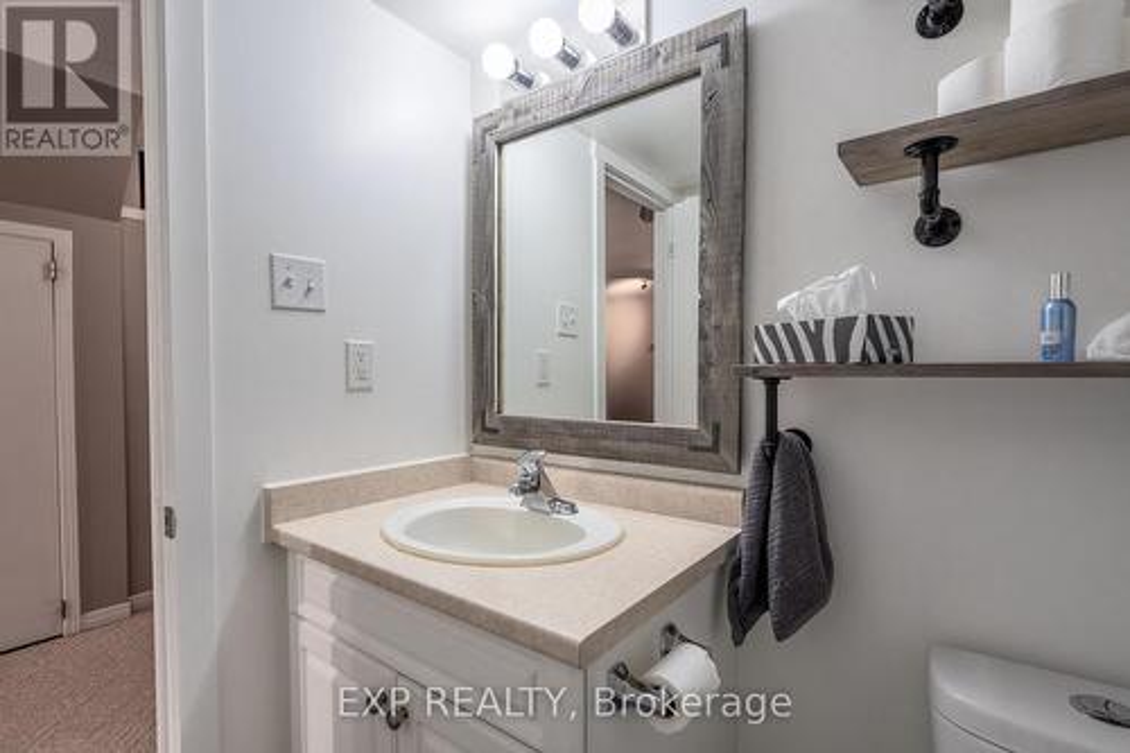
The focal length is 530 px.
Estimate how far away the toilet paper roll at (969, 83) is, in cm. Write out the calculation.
Edges: (936, 94), (1003, 75)
Actual span ≈ 10.3 cm
Span in the image = √((1003 - 936)² + (94 - 75)²) = 70 px
Depth = focal length × actual span / span in the image = 530 × 10.3 / 70 = 78.0 cm
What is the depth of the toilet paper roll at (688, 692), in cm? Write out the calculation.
Edges: (651, 722), (715, 661)
Actual span ≈ 12.9 cm
Span in the image = √((715 - 651)² + (722 - 661)²) = 88 px
Depth = focal length × actual span / span in the image = 530 × 12.9 / 88 = 77.7 cm
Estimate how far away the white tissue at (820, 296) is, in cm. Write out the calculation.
Edges: (776, 303), (876, 287)
Actual span ≈ 17.2 cm
Span in the image = √((876 - 776)² + (303 - 287)²) = 101 px
Depth = focal length × actual span / span in the image = 530 × 17.2 / 101 = 90.3 cm
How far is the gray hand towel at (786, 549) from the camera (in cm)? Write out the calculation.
Edges: (781, 428), (781, 641)
Actual span ≈ 37.8 cm
Span in the image = 641 - 428 = 213 px
Depth = focal length × actual span / span in the image = 530 × 37.8 / 213 = 94.1 cm
